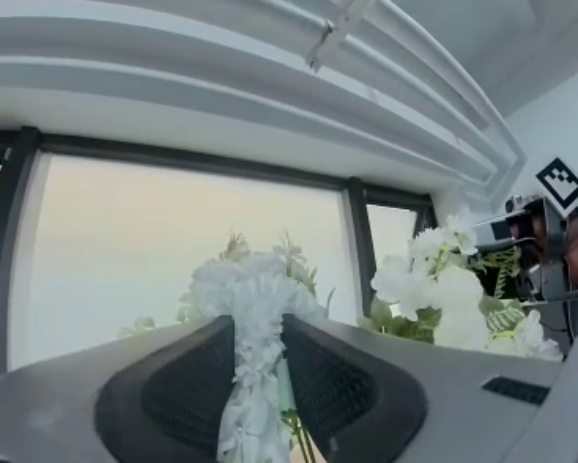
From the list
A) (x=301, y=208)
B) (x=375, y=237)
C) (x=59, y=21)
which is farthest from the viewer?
(x=375, y=237)

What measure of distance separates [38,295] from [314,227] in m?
1.247

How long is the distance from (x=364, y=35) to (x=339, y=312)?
1231 millimetres

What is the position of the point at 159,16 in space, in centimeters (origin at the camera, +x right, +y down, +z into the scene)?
(-37.5, -65.9, 48.3)

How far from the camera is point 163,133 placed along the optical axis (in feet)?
2.476

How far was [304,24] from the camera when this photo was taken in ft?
1.990

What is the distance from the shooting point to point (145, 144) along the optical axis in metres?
0.799

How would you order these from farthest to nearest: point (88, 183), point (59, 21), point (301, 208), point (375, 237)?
point (375, 237)
point (301, 208)
point (88, 183)
point (59, 21)

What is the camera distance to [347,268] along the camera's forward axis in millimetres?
1309

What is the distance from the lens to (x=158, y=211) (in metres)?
0.863

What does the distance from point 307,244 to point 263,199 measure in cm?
31.9

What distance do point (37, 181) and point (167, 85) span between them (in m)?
0.661

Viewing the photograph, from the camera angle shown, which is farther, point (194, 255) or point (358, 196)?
point (358, 196)

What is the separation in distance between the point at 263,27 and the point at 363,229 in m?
1.073

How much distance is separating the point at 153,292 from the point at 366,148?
3.669 feet

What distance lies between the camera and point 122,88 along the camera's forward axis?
21.41 inches

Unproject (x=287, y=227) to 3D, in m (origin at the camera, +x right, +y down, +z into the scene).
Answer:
(-0.007, -0.019, 1.165)

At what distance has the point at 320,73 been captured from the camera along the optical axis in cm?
84.7

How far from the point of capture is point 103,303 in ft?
2.285

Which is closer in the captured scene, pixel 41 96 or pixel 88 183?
pixel 41 96

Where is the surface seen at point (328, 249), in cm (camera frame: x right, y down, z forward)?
(20.8, 9.6, 126.8)

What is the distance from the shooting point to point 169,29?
0.523 metres

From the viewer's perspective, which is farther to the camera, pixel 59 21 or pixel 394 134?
pixel 394 134
